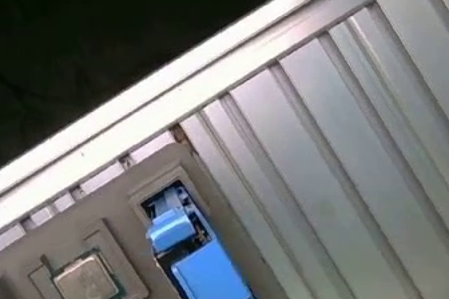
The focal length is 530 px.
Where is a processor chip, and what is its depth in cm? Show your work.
Pixel: (84, 283)
Edges: (64, 298), (108, 272)
Size in pixels = √((108 - 64)² + (298 - 272)²) = 51 px
Actual size ≈ 3.3 cm
Distance from the camera = focal length × actual size / size in pixels = 530 × 3.3 / 51 = 34.3 cm
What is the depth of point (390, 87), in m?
0.361
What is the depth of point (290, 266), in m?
0.361
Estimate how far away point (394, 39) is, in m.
0.361
